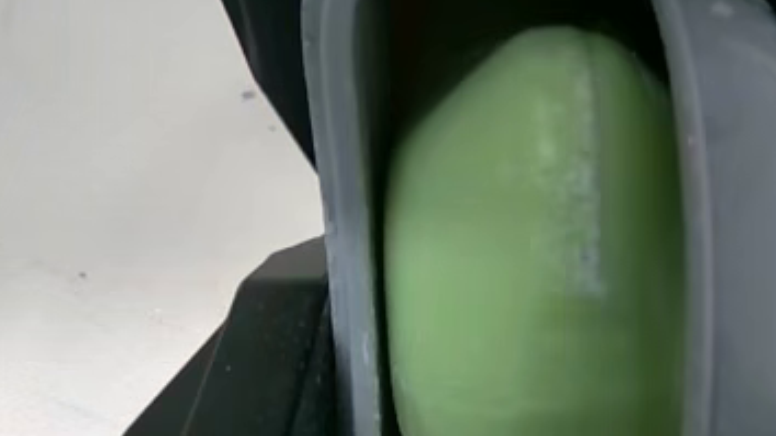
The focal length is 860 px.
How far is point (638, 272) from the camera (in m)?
0.055
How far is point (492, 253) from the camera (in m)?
0.057
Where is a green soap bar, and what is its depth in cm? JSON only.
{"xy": [531, 235], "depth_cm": 5.6}
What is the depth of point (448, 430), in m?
0.060
